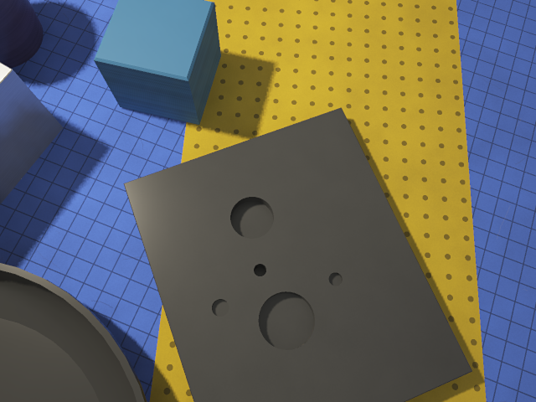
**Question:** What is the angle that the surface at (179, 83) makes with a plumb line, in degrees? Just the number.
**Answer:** 1

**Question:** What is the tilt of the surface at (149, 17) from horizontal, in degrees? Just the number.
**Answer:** 0

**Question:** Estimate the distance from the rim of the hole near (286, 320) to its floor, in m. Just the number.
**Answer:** 0.007

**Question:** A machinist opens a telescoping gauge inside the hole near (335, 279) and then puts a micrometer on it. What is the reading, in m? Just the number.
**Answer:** 0.009

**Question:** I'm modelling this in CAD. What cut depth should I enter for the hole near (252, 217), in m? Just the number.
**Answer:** 0.009

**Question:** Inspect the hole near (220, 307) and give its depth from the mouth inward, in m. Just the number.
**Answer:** 0.003

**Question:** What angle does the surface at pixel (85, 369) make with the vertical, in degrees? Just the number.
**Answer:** 69

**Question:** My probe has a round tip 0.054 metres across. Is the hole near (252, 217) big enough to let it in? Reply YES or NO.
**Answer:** NO

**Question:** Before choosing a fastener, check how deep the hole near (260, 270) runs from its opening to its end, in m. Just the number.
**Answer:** 0.013

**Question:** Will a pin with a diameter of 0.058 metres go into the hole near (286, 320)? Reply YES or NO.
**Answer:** NO

